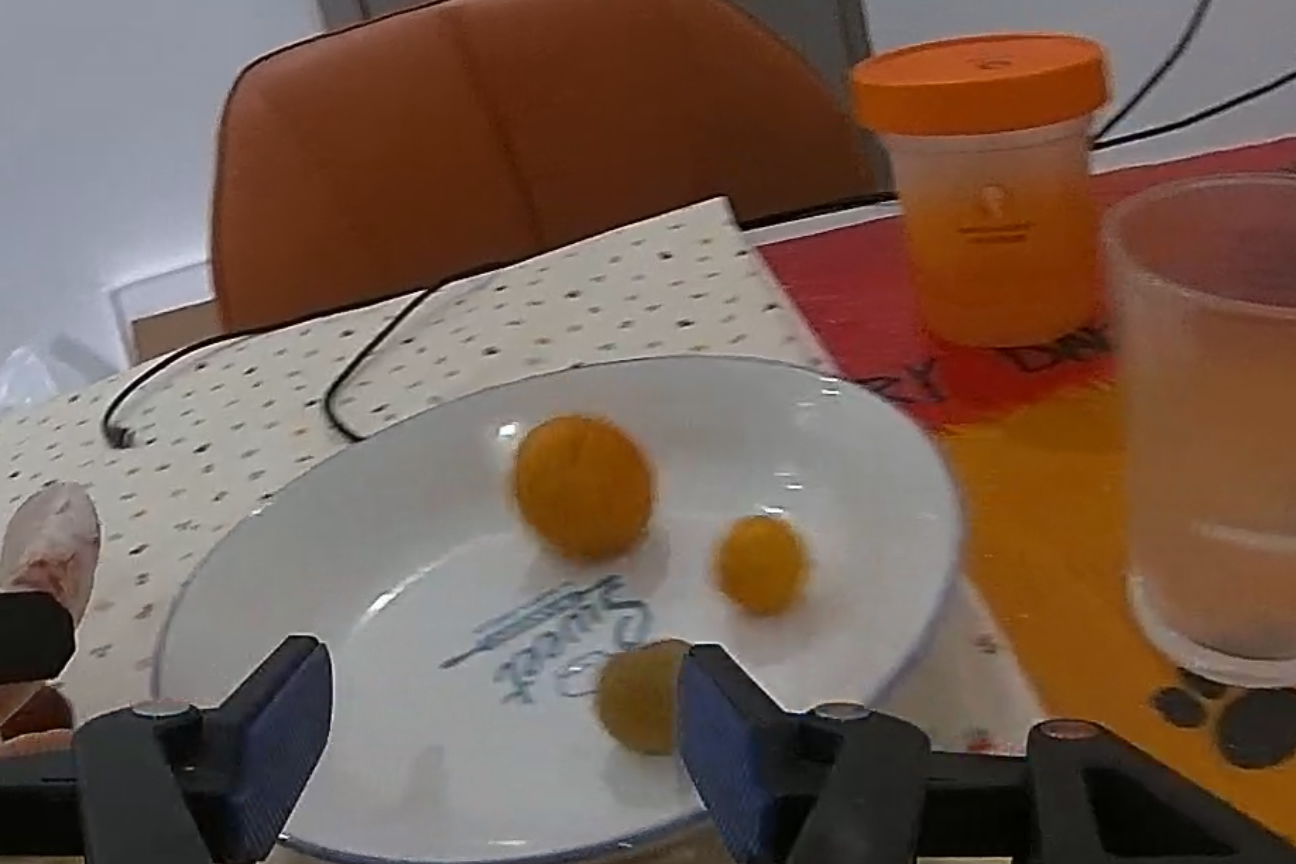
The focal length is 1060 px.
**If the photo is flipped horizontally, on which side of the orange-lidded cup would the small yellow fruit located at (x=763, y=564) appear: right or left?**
right

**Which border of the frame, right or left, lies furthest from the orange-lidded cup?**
left

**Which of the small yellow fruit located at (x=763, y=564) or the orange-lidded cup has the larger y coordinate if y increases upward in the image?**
the orange-lidded cup

